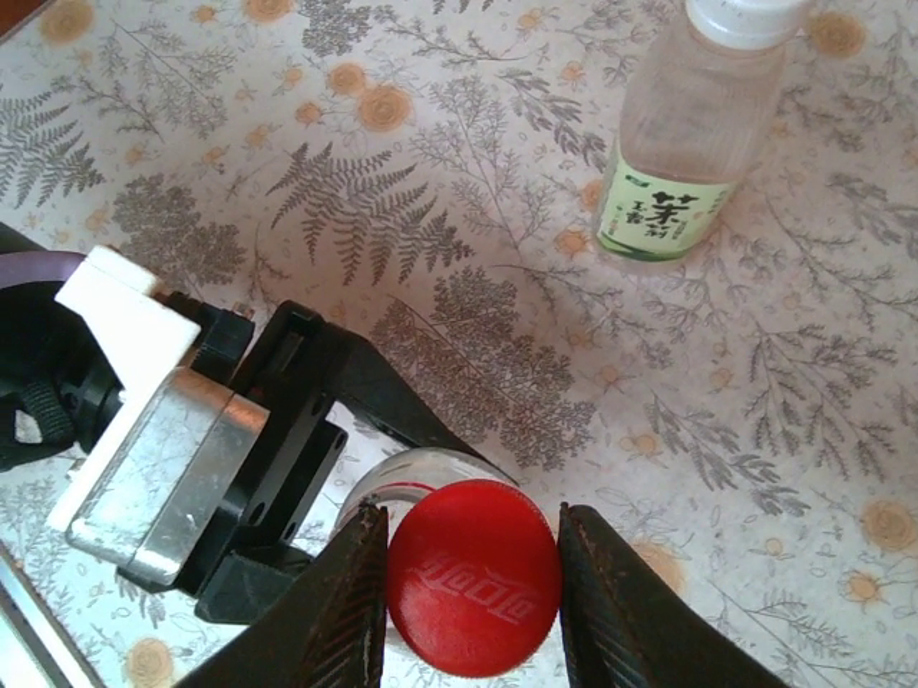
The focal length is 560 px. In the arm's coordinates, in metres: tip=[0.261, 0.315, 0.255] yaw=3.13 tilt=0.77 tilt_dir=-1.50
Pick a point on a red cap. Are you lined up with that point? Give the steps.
Red cap: pixel (474, 578)
Going straight down, the gripper lands at: (472, 536)
Error right in the picture ≈ 0.001 m
Error up in the picture ≈ -0.006 m
Picture right, in the arm's axes = (cos(yaw), sin(yaw)) = (cos(3.13), sin(3.13)) = (-1.000, 0.012)
Picture up, in the arm's axes = (-sin(yaw), cos(yaw)) = (-0.012, -1.000)
Move = error right × picture right + error up × picture up = 0.001 × (-1.000, 0.012) + (-0.006) × (-0.012, -1.000) = (-0.001, 0.006) m
New position = tip + move = (0.261, 0.315) + (-0.001, 0.006) = (0.260, 0.321) m
Length of the move = √((-0.001)² + 0.006²) = 0.006 m
Lined up (within 0.02 m)? 0.006 < 0.02, so yes
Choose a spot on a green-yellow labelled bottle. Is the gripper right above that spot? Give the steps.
Green-yellow labelled bottle: pixel (686, 144)
Going straight down, the gripper lands at: (472, 536)
Error right in the picture ≈ 0.084 m
Error up in the picture ≈ 0.151 m
Picture right, in the arm's axes = (cos(yaw), sin(yaw)) = (cos(3.13), sin(3.13)) = (-1.000, 0.012)
Picture up, in the arm's axes = (-sin(yaw), cos(yaw)) = (-0.012, -1.000)
Move = error right × picture right + error up × picture up = 0.084 × (-1.000, 0.012) + 0.151 × (-0.012, -1.000) = (-0.086, -0.150) m
New position = tip + move = (0.261, 0.315) + (-0.086, -0.150) = (0.175, 0.165) m
Length of the move = √((-0.086)² + (-0.150)²) = 0.173 m
Lined up (within 0.02 m)? 0.173 ≥ 0.02, so no
